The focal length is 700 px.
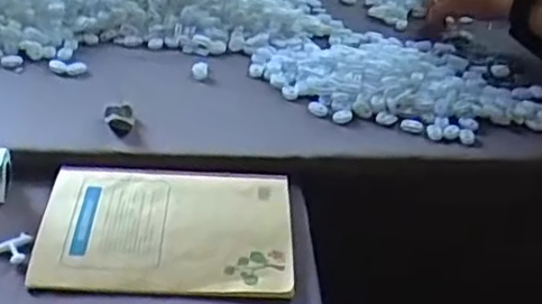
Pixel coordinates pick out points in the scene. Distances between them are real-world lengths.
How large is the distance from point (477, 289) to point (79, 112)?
53.4 centimetres

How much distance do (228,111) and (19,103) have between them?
0.229m

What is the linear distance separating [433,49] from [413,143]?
0.731 ft

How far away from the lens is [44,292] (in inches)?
21.38

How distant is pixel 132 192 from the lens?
0.631 metres

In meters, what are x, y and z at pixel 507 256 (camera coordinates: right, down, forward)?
(0.288, 0.127, 0.851)

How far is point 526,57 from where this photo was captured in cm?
88.7

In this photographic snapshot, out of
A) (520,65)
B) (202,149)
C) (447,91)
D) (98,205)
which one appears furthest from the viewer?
(520,65)

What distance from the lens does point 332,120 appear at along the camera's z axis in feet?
2.482

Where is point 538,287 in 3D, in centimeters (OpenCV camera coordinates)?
(33.3, 16.9, 87.2)

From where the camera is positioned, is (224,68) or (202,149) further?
(224,68)

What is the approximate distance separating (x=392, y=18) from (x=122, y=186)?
0.510m

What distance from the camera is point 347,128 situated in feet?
2.438

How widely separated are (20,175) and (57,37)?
0.253 meters

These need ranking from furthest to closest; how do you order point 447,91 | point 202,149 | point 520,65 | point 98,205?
point 520,65 > point 447,91 > point 202,149 > point 98,205

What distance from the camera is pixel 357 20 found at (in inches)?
38.37

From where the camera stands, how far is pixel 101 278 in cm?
55.4

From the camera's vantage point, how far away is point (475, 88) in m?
0.811

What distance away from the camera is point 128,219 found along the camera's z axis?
1.985 feet

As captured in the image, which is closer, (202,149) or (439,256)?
(202,149)

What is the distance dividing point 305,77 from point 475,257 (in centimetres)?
30.2

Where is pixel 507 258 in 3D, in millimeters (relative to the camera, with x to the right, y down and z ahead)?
(288, 130, 851)
